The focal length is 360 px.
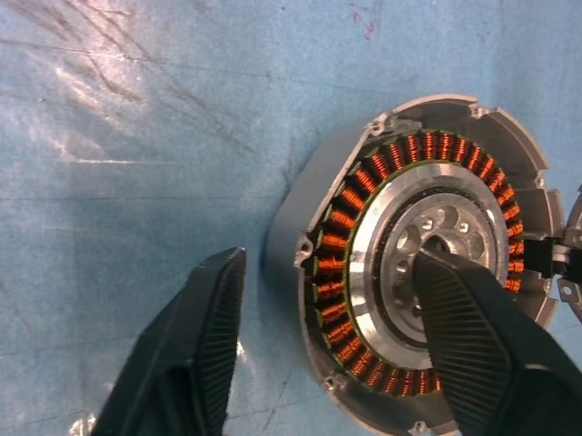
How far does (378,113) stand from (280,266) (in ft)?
0.226

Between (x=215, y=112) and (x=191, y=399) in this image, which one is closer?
(x=191, y=399)

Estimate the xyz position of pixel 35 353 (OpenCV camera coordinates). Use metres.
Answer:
(-0.066, 0.035, 0.093)

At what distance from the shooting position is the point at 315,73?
11.8cm

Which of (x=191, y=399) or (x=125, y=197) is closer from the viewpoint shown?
(x=191, y=399)

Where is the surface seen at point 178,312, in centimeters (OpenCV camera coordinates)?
(-2.2, 1.9, 7.2)

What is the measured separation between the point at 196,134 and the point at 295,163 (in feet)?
0.108

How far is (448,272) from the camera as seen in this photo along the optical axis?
0.084 metres

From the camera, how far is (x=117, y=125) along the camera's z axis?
3.79 inches

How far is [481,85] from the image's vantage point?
0.151 meters

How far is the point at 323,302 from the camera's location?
0.102 meters

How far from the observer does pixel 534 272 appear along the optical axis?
122 millimetres

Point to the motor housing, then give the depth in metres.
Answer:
(363,227), 0.103 metres

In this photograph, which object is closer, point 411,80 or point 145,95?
point 145,95

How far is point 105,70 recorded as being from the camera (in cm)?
9.4

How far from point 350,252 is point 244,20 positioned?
0.250ft

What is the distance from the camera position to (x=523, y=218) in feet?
0.409

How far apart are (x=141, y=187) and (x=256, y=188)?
0.034m
